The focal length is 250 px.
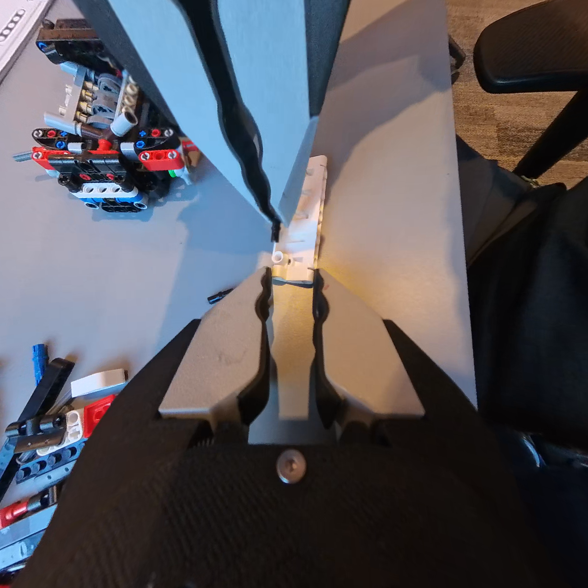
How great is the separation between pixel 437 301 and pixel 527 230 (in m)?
0.112

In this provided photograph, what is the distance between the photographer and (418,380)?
7.1cm

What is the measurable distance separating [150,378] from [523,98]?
161.0cm

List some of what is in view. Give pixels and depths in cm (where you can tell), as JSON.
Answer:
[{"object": "table", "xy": [95, 270], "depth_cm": 15.8}, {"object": "long white lego panel", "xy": [310, 203], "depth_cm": 16.1}, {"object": "loose black pin", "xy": [220, 294]}, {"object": "chair", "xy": [537, 47], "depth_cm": 21.8}]

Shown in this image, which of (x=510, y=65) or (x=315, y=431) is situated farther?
(x=510, y=65)

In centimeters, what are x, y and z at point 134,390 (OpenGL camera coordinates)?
(-4.4, -2.7, -6.8)

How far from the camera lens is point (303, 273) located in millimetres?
148

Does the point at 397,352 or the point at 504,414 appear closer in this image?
the point at 397,352

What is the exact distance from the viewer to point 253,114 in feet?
0.296

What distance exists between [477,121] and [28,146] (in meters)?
1.383

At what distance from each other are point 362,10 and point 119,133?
227 mm

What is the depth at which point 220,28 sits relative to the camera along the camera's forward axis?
73mm

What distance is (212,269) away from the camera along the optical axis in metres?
0.157

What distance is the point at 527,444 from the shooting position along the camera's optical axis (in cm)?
14.7

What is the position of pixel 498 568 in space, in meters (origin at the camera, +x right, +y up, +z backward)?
(0.032, -0.043, -0.038)

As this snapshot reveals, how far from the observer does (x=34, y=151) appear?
0.156 metres

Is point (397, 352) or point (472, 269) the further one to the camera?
point (472, 269)

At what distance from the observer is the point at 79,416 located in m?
0.130
